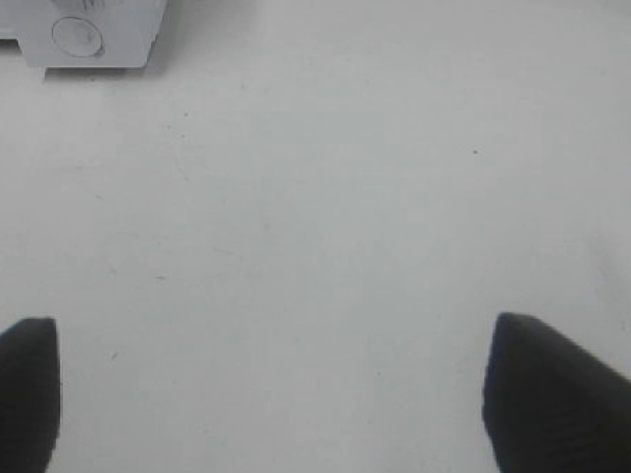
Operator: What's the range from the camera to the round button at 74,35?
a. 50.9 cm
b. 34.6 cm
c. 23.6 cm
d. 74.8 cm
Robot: a
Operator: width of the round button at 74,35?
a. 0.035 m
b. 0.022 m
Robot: a
